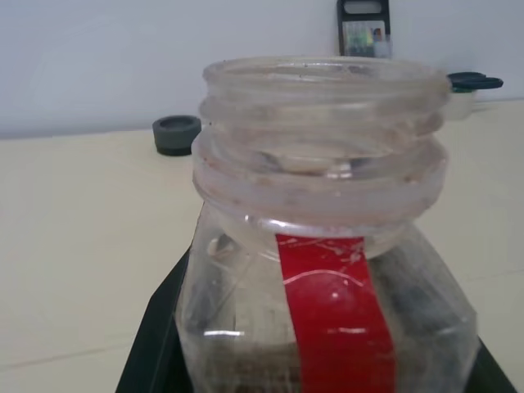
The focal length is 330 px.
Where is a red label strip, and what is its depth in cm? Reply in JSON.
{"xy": [346, 351], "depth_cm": 6.1}
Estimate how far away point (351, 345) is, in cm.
6.1
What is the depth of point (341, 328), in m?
0.07
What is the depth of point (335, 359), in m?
0.06
